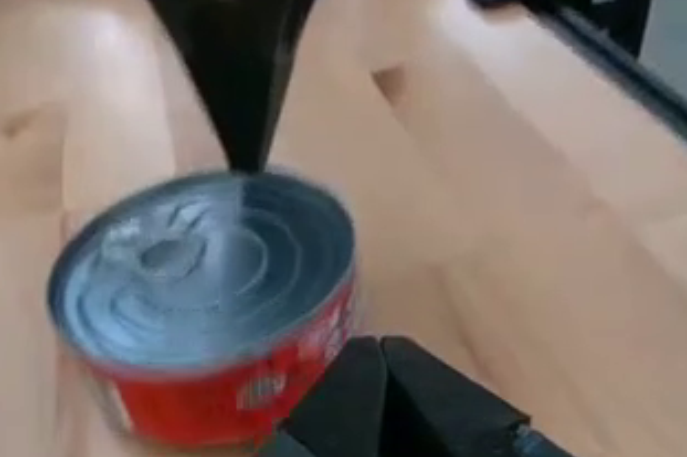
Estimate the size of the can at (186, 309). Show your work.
Actual span ≈ 7.8 cm
Endpoints: (51, 309), (354, 309)
Span in the image = 354 − 51 = 303 px
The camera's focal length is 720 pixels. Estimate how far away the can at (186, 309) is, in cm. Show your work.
Distance from the camera = focal length × actual span / span in the image = 720 × 7.8 / 303 = 18.5 cm
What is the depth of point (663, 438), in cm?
17.7
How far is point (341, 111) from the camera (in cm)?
31.2
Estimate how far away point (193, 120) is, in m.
0.323
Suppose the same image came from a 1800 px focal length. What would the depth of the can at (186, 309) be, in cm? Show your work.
Distance from the camera = focal length × actual span / span in the image = 1800 × 7.8 / 303 = 46.3 cm
